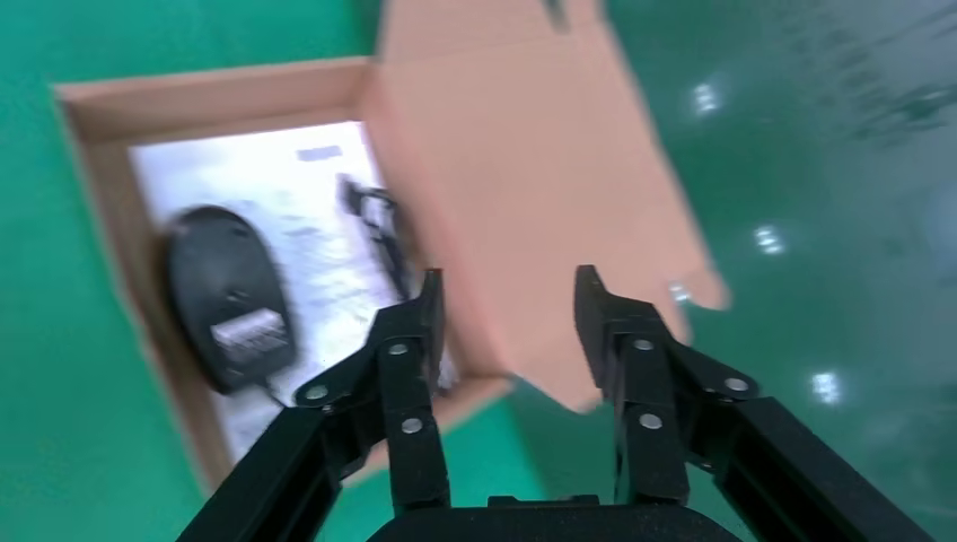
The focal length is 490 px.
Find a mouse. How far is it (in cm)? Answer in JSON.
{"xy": [225, 299], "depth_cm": 27.3}
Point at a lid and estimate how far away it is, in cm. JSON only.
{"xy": [530, 169], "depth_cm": 36.8}
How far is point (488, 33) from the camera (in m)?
0.380
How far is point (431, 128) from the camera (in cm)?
33.7
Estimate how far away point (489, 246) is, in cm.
33.5
